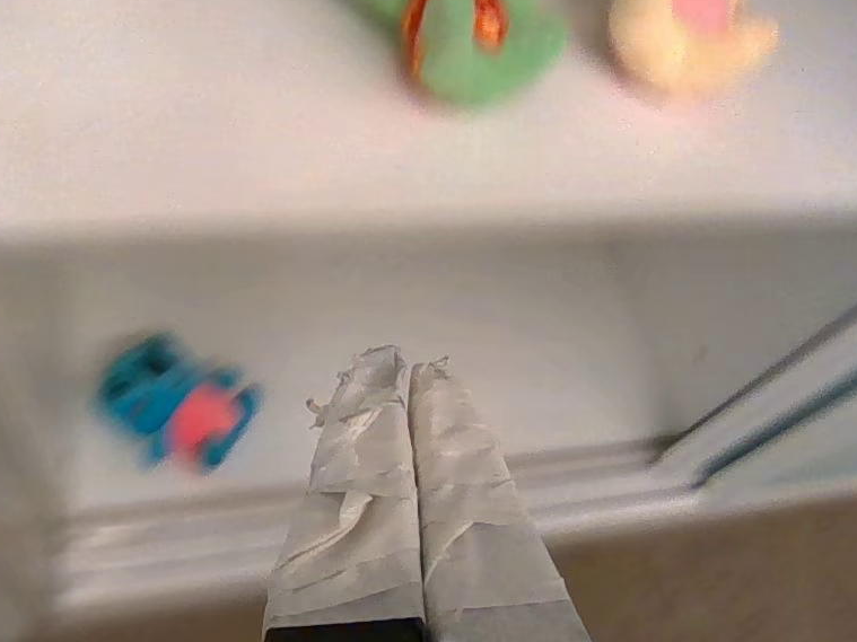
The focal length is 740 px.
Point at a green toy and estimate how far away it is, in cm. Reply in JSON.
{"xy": [474, 43], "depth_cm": 45.2}
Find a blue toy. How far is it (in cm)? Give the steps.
Location: (176, 402)
Endpoints: (103, 372), (240, 439)
Span in pixels = sqrt((240 - 103)^2 + (439 - 372)^2) = 153 px
Physical span: about 15.8 cm
Depth = focal length * physical span / span in pixels = 740 * 15.8 / 153 = 76.4 cm
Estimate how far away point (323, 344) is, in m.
0.901
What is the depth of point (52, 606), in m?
0.727
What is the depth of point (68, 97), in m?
0.429
